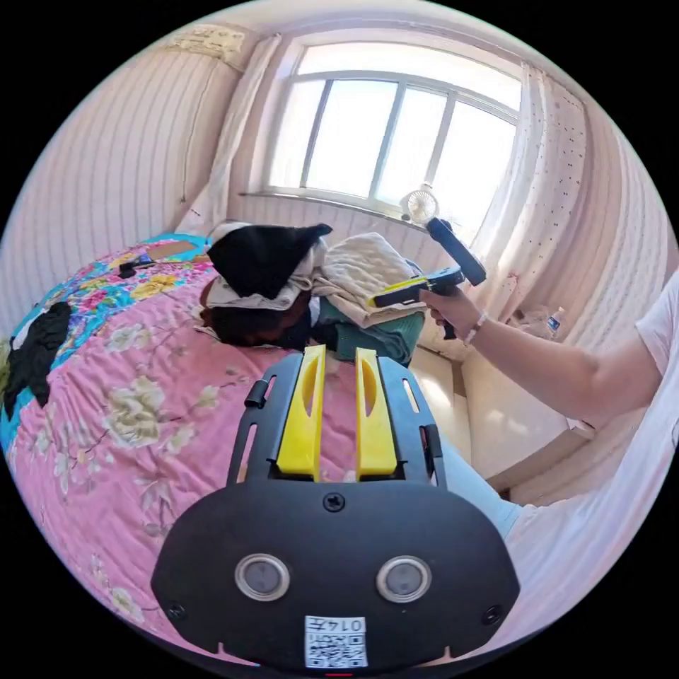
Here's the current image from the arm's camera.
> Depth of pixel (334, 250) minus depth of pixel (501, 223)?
-34.3 centimeters
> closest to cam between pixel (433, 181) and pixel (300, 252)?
pixel (300, 252)
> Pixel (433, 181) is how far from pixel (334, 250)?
139.8 centimeters
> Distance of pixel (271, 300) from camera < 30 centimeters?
no
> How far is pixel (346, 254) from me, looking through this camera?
58.4 centimeters
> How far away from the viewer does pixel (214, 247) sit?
44.1 centimeters
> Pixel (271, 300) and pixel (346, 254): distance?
28.0 centimeters
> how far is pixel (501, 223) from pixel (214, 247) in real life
161.8 centimeters
